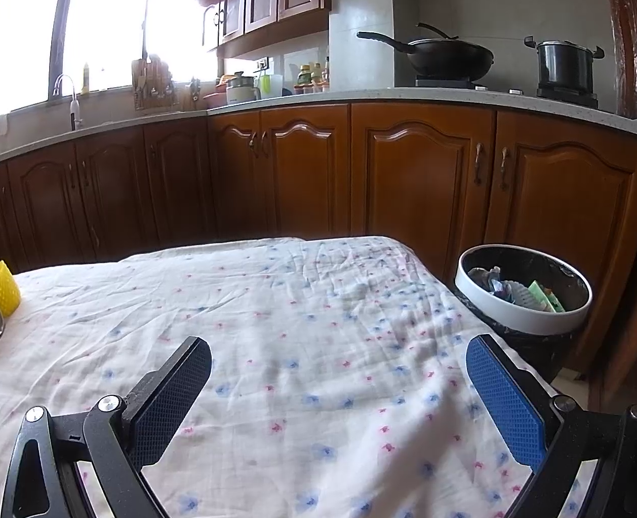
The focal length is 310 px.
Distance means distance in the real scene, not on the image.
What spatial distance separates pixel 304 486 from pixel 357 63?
1.358 metres

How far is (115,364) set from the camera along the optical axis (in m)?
0.256

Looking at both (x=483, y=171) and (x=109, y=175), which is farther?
(x=109, y=175)

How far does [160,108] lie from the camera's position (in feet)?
4.935

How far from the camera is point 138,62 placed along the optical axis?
51.43 inches

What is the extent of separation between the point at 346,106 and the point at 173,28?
69.19 inches

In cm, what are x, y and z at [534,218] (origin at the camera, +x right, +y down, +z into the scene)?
(54.3, -9.9, 64.8)

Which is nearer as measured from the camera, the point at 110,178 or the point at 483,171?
the point at 483,171

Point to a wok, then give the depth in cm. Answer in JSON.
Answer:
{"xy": [447, 55], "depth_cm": 77.4}

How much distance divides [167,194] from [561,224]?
1.584m

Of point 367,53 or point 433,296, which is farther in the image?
point 367,53

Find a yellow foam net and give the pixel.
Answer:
(3, 286)

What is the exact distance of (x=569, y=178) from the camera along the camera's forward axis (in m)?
0.550

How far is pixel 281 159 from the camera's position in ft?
3.839

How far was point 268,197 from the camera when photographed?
4.266 ft

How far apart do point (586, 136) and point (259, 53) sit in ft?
6.602

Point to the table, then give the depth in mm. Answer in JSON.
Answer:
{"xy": [301, 321], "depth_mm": 330}

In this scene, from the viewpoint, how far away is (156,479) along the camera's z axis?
0.154m

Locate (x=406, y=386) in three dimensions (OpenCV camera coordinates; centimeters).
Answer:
(7.3, 10.8, 24.0)

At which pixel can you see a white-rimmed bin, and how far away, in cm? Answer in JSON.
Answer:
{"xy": [523, 291], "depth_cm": 33.5}

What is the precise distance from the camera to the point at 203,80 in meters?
1.670
